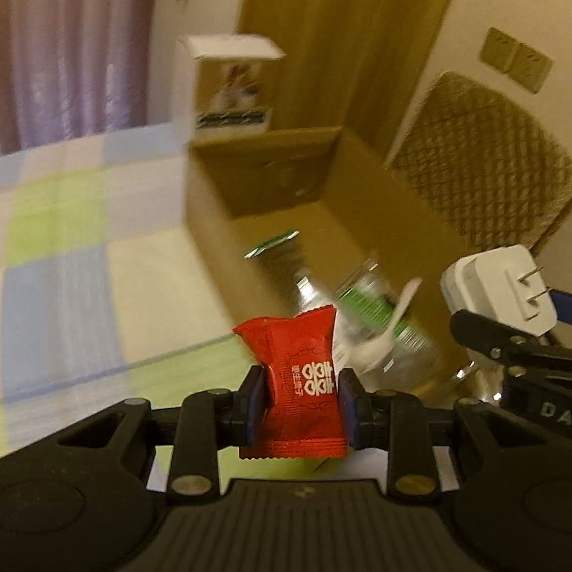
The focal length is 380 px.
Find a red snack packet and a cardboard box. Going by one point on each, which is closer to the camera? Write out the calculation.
Red snack packet: pixel (301, 423), depth ≈ 14.3 cm
Cardboard box: pixel (224, 90), depth ≈ 48.8 cm
Depths: 14.3 < 48.8
Closer to the camera: red snack packet
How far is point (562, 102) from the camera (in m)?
0.566
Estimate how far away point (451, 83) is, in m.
0.723
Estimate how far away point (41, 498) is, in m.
0.047
